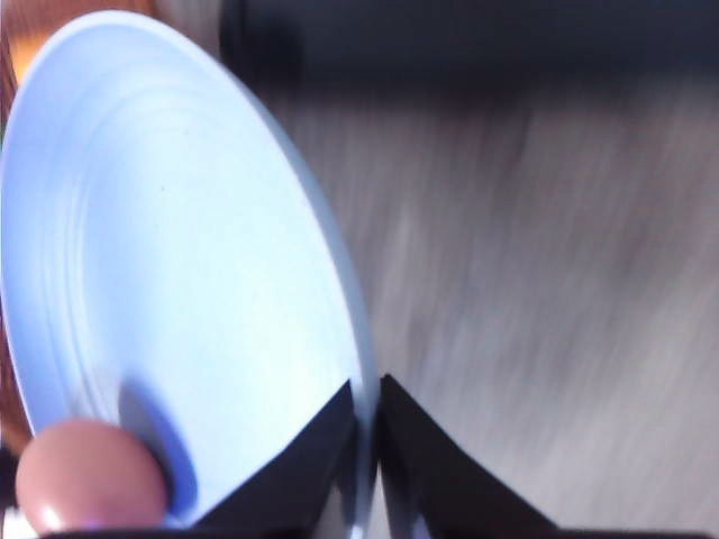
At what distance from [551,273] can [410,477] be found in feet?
0.409

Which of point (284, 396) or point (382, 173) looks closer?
point (284, 396)

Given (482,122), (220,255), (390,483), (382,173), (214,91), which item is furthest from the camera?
(382,173)

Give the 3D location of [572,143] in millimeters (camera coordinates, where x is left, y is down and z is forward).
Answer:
(-70, -43, 176)

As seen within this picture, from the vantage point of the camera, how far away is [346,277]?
9.4 cm

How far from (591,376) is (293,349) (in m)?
0.105

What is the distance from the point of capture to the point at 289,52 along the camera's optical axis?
9.98 inches

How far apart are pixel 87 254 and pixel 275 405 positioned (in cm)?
10.9

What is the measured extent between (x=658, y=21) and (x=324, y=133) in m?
0.143

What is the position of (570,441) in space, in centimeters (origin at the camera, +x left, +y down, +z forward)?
(-7.1, 6.2, 18.1)

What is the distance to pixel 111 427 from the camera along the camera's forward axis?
0.196 metres

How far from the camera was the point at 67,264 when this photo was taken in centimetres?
20.7

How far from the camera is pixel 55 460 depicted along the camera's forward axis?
0.592 ft

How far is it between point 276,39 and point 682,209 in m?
0.200

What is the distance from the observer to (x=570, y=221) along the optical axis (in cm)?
17.8

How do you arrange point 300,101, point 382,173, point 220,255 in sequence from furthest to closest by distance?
point 300,101 > point 382,173 > point 220,255

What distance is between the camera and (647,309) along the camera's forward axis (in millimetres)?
165

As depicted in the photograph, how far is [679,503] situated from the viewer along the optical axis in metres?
0.162

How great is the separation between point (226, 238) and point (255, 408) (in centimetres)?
5.2

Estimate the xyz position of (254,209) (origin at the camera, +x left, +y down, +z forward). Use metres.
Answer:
(0.032, -0.016, 0.140)

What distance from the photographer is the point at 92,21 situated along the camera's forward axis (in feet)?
0.448

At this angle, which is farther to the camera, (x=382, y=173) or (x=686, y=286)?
(x=382, y=173)

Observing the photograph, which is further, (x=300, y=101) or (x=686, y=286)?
(x=300, y=101)
